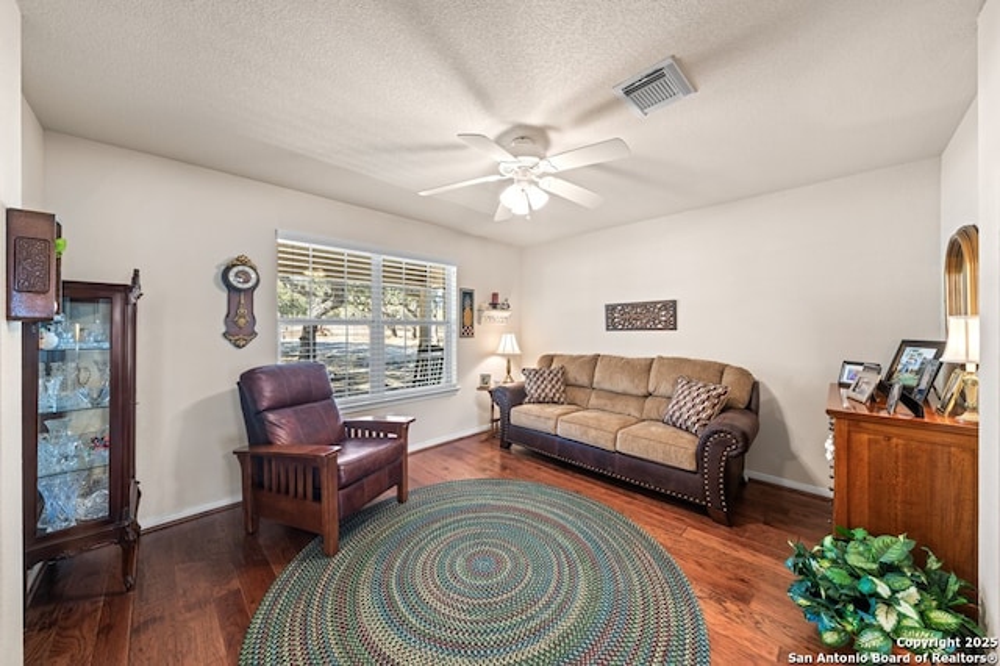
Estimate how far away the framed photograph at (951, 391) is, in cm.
171.9
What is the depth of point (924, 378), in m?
1.945
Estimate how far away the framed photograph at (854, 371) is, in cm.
260.0
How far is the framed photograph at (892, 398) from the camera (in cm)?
173.9
